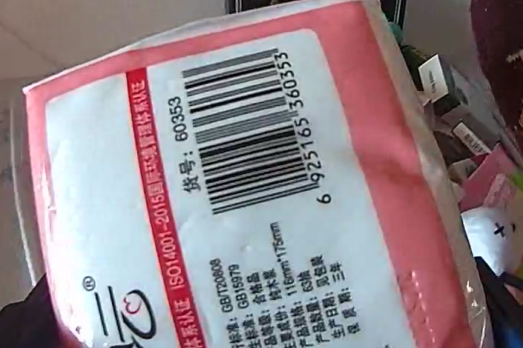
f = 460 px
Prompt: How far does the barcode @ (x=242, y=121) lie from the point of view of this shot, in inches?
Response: The camera is separated from the barcode @ (x=242, y=121) by 3.6 inches.

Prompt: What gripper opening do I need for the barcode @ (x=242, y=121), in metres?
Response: The width of the barcode @ (x=242, y=121) is 0.021 metres.

